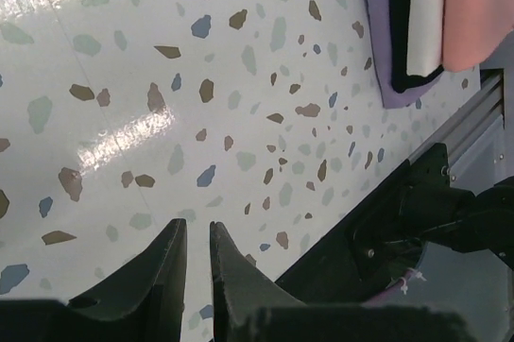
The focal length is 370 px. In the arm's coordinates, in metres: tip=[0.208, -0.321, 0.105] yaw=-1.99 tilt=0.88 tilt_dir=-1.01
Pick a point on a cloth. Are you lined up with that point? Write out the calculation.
Cloth: pixel (376, 2)
Going straight down, the gripper lands at: (115, 186)
Gap right in the picture ≈ 0.241 m
Gap up in the picture ≈ 0.144 m
Picture right, in the arm's axes = (cos(yaw), sin(yaw)) = (cos(-1.99), sin(-1.99)) = (-0.407, -0.913)
Picture up, in the arm's axes = (-sin(yaw), cos(yaw)) = (0.913, -0.407)
Move = gap right × picture right + gap up × picture up = 0.241 × (-0.407, -0.913) + 0.144 × (0.913, -0.407) = (0.033, -0.279) m
Target = tip + move = (0.208, -0.321) + (0.033, -0.279) = (0.241, -0.600) m
Length of the move = √(0.033² + (-0.279)²) = 0.281 m
Lined up (within 0.02 m)? 0.281 ≥ 0.02, so no
